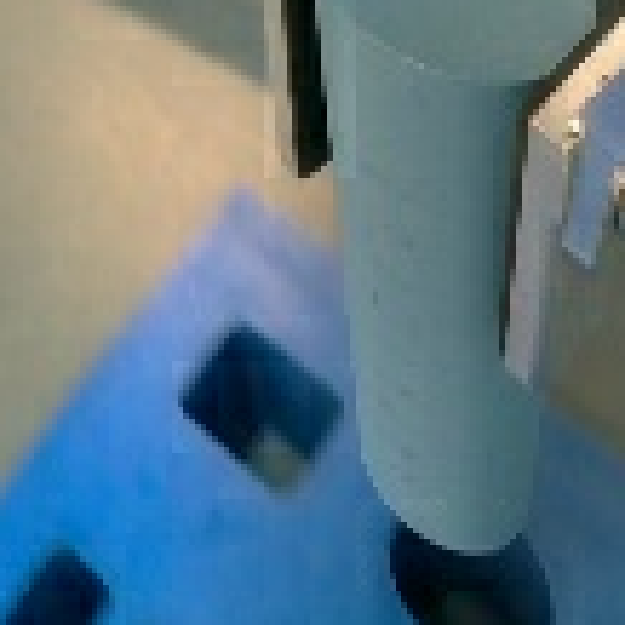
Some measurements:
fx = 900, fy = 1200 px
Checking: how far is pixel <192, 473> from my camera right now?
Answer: 9.8 inches from the camera.
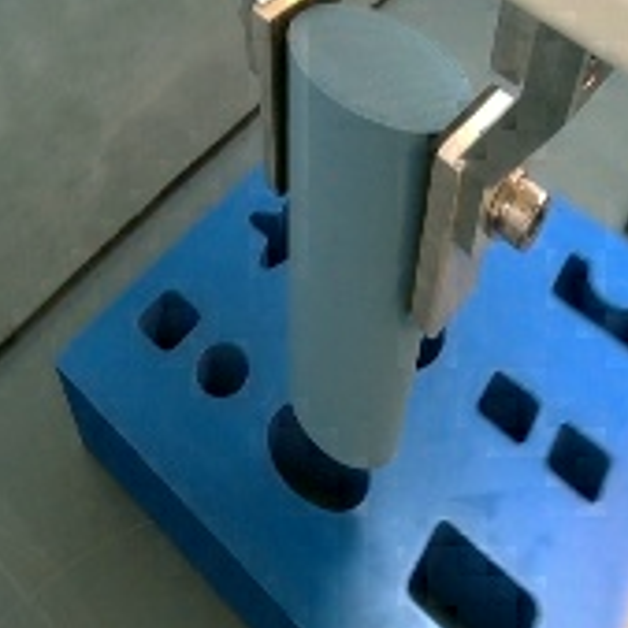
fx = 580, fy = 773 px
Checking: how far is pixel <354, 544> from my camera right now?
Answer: 8.3 inches from the camera.
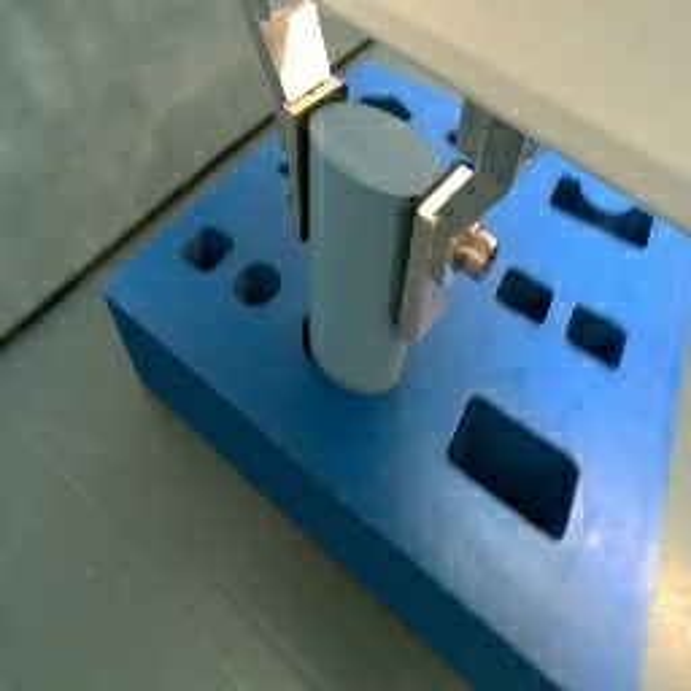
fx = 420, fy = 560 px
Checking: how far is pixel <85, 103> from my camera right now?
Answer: 10.4 inches from the camera.
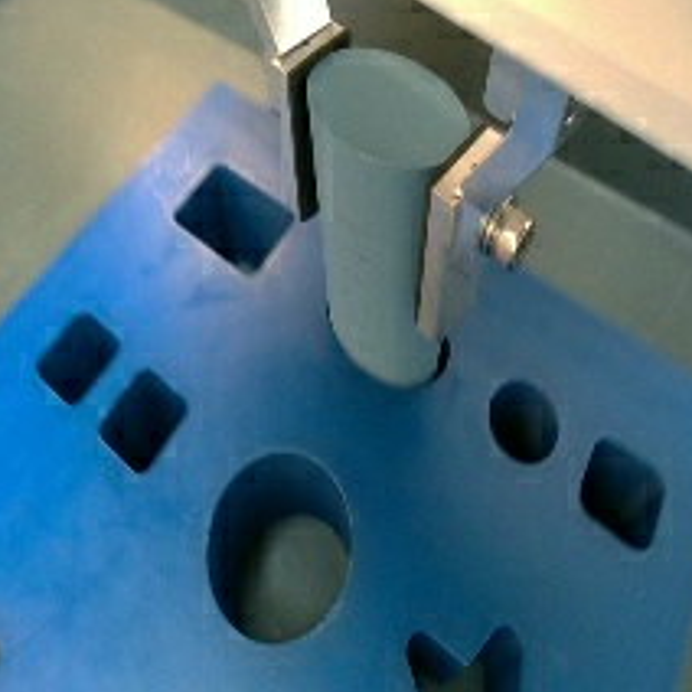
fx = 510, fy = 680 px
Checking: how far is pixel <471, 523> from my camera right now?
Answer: 5.9 inches from the camera.
